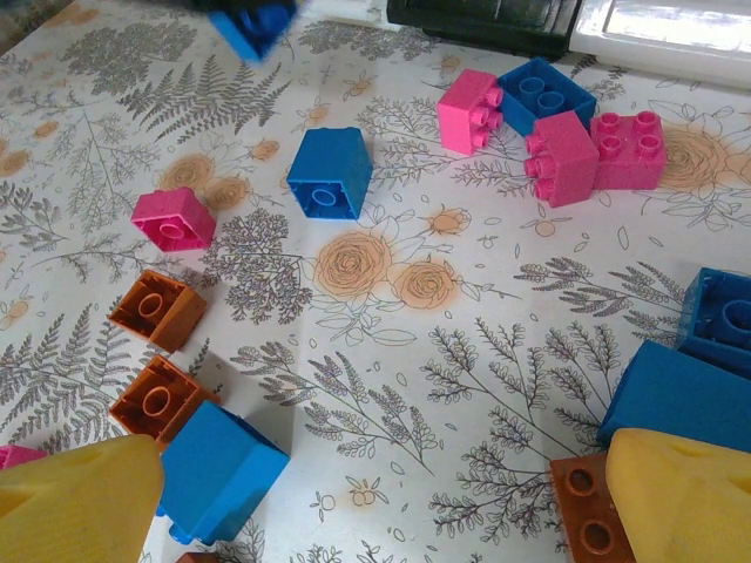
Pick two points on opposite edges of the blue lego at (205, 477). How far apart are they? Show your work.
Real size ≈ 4.2 cm
Edges: (167, 450), (253, 511)
Size in pixels = √((253 − 167)² + (511 − 450)²) = 105 px
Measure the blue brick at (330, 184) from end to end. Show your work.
Real size ≈ 4.8 cm
Edges: (330, 129), (330, 218)
Size in pixels = 218 − 129 = 89 px
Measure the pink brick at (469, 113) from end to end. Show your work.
Real size ≈ 4.5 cm
Edges: (469, 69), (469, 154)
Size in pixels = 154 − 69 = 85 px
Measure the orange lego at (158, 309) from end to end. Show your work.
Real size ≈ 3.7 cm
Edges: (130, 291), (192, 331)
Size in pixels = √((192 − 130)² + (331 − 291)²) = 74 px
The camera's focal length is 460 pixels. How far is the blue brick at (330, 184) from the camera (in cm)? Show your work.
Distance = focal length × real size / size in pixels = 460 × 4.8 / 89 = 24.8 cm
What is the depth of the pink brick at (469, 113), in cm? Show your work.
Distance = focal length × real size / size in pixels = 460 × 4.5 / 85 = 24.4 cm
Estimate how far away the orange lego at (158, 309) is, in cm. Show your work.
Distance = focal length × real size / size in pixels = 460 × 3.7 / 74 = 23.0 cm
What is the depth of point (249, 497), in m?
0.18
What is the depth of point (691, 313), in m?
0.17
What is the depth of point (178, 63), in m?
0.39
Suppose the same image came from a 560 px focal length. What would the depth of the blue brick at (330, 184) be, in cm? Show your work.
Distance = focal length × real size / size in pixels = 560 × 4.8 / 89 = 30.2 cm
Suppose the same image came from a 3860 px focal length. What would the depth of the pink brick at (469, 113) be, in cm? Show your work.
Distance = focal length × real size / size in pixels = 3860 × 4.5 / 85 = 204.4 cm
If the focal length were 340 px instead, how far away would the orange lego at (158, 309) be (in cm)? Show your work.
Distance = focal length × real size / size in pixels = 340 × 3.7 / 74 = 17.0 cm
